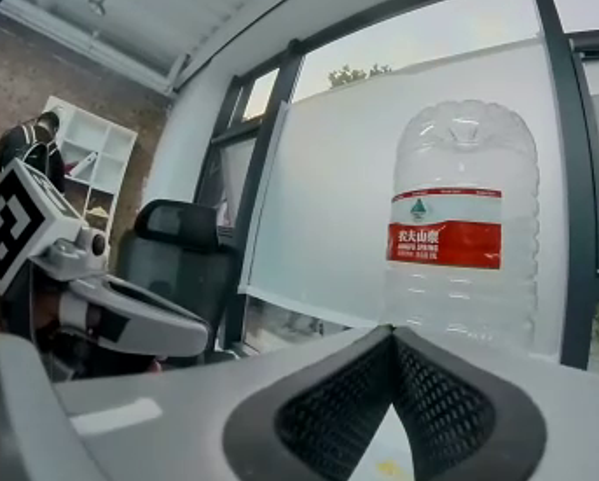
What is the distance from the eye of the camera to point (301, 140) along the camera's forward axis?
1.462 m

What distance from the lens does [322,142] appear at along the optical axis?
132.9 centimetres

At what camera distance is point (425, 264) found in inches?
11.67

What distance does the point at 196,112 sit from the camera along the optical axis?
216.8 cm

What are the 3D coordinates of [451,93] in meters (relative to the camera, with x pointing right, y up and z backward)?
(0.568, 0.583, -0.816)

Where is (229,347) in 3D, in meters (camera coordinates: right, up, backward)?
(-0.431, -0.627, -1.617)

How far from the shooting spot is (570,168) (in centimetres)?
44.9

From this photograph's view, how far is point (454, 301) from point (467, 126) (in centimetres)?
22.9

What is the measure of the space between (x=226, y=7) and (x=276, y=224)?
1822 mm

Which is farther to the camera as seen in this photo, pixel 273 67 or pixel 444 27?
pixel 273 67

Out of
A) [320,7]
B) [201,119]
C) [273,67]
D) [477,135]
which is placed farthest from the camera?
[201,119]

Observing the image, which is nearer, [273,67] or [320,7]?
[320,7]

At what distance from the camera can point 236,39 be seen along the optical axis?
182.2 cm

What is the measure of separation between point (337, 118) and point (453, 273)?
1.204 meters

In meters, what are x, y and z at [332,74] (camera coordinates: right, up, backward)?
(0.145, 0.981, -1.397)

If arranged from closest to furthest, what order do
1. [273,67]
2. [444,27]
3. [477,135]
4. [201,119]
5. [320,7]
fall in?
[477,135]
[444,27]
[320,7]
[273,67]
[201,119]

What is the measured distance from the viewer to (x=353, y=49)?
1306mm

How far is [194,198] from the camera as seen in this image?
226.1 centimetres

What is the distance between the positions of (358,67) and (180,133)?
1614mm

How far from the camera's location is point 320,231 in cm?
124.8

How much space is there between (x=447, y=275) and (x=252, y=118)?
1865 millimetres

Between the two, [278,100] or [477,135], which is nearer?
[477,135]

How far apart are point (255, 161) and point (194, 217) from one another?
0.729 meters
